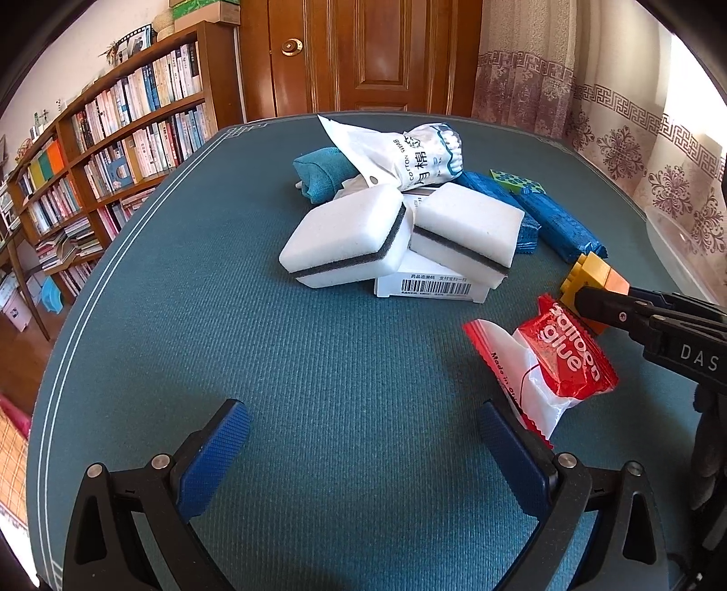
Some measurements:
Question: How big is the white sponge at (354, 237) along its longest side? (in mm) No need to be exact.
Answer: Roughly 70 mm at its longest.

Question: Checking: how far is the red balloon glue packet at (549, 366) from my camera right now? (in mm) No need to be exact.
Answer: 103 mm.

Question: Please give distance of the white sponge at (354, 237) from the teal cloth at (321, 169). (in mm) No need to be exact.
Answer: I'd say 101 mm.

